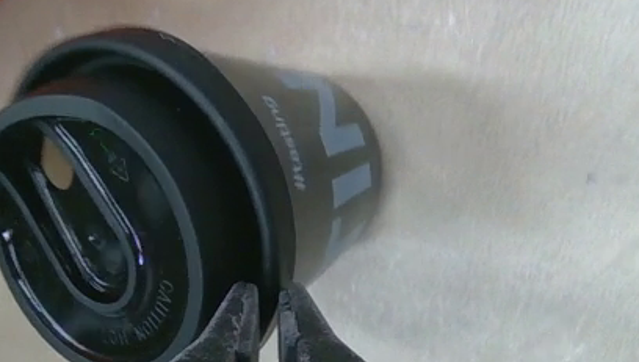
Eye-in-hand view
i need the depth for the surface at (393, 317)
[a] 23.8 cm [b] 199.7 cm [c] 48.4 cm [d] 98.3 cm

a

How far is the surface at (379, 309) from me, looking through this camera?
[a] 49.2 cm [b] 100.6 cm [c] 205.8 cm [d] 24.1 cm

d

What depth would a depth sensor at the camera report for the surface at (229, 285)?
[a] 14.1 cm [b] 30.5 cm

a

